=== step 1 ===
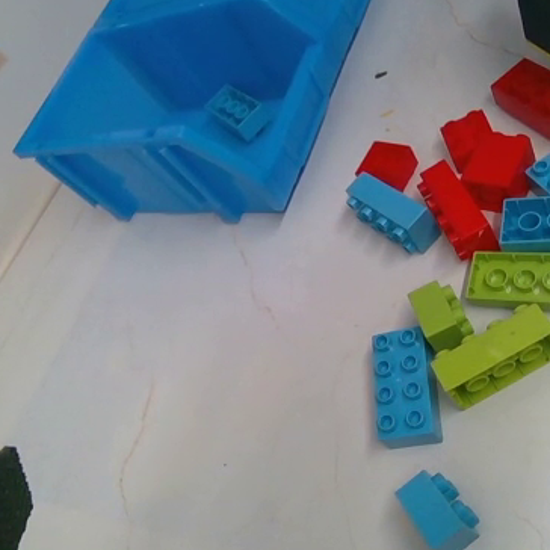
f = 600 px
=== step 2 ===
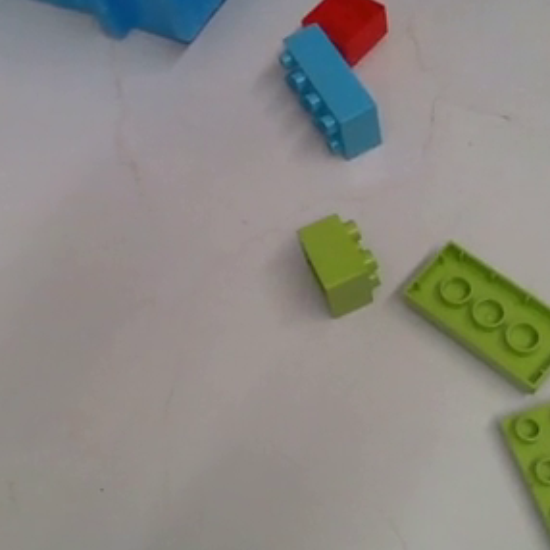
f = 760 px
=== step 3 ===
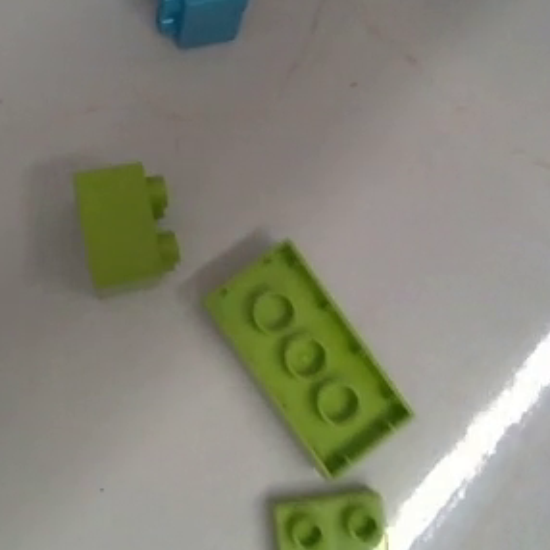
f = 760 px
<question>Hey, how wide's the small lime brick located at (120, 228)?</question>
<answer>2.1 cm</answer>
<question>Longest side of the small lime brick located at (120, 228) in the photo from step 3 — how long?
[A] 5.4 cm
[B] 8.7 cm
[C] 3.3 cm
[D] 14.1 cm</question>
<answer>C</answer>
